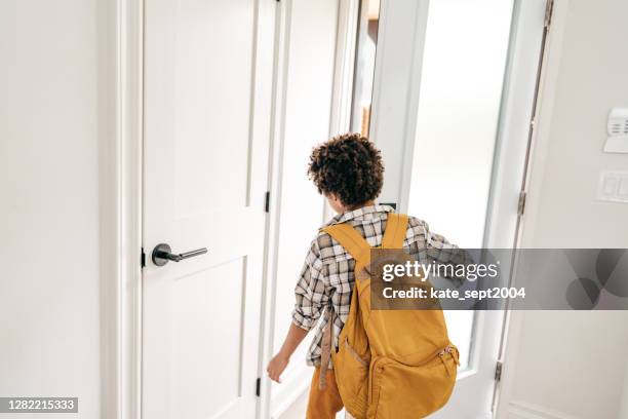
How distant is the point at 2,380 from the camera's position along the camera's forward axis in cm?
80

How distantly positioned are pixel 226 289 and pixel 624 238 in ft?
5.23

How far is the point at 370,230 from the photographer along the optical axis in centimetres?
104

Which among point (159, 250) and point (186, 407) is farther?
point (186, 407)

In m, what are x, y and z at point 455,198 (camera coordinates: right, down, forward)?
(0.57, -0.04, 1.67)

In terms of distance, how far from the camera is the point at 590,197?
1692mm

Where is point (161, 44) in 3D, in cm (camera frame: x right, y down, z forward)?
(-39, -42, 105)

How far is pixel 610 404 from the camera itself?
5.73 feet

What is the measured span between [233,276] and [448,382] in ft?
2.64

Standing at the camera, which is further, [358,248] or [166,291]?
[166,291]

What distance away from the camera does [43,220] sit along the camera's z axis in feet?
2.75

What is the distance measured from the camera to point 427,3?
1.19 m

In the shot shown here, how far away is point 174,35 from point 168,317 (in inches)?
31.2

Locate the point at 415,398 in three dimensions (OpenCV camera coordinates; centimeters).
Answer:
(24, 46, 99)

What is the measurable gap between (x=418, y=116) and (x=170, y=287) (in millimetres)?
956

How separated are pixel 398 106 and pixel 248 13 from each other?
0.61 meters

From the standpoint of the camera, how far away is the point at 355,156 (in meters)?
1.07

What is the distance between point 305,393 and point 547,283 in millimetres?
1293

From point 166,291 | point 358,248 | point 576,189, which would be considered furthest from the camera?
point 576,189

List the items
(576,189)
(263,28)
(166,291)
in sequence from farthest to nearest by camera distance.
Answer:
(576,189) → (263,28) → (166,291)

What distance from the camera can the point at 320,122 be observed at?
2.03 m

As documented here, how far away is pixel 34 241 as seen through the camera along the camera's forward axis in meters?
0.82

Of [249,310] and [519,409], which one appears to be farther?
[519,409]
